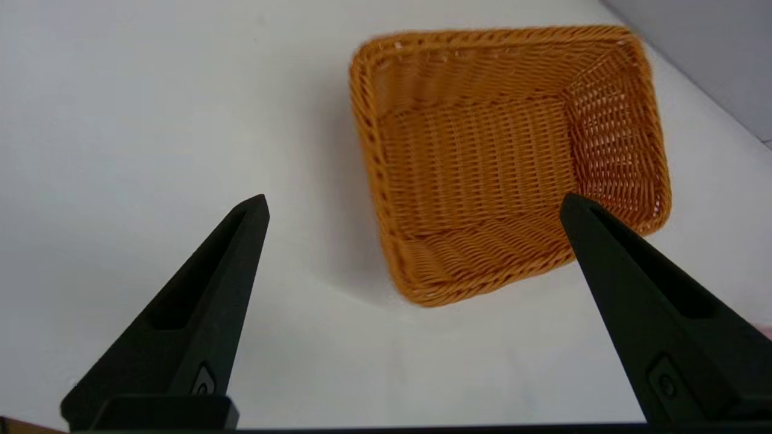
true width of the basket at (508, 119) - 20 centimeters
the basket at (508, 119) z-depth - 39 centimeters
